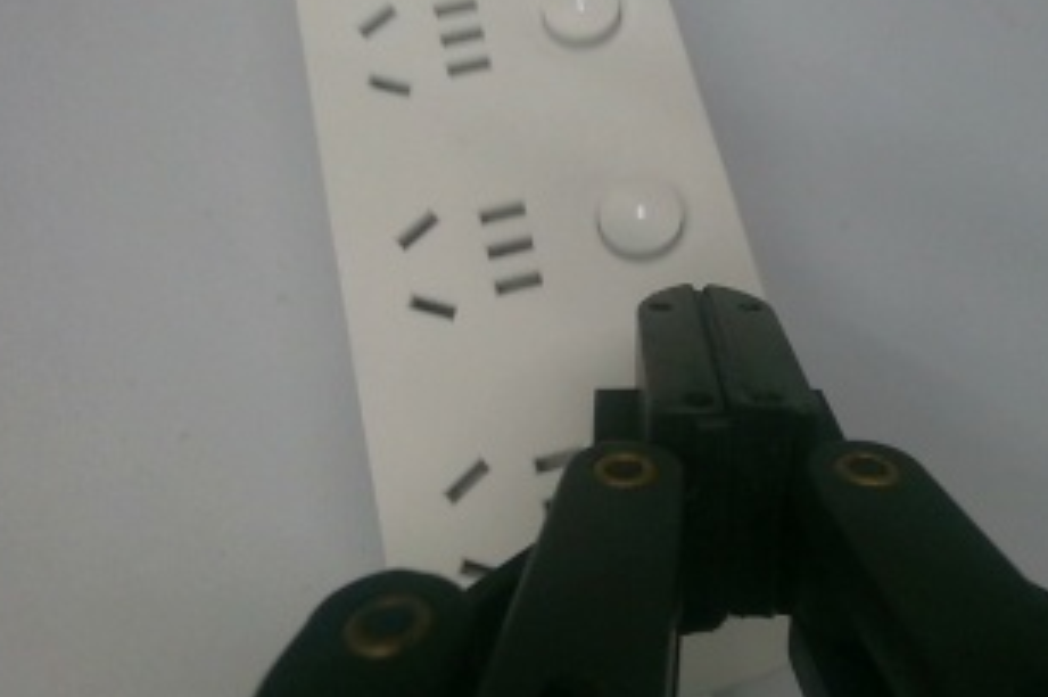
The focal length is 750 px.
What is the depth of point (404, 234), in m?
0.120
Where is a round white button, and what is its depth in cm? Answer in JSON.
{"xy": [640, 206], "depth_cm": 12.1}
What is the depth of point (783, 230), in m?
0.155
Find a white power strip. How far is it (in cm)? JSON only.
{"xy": [530, 199], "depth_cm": 12.3}
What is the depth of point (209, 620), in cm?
13.2
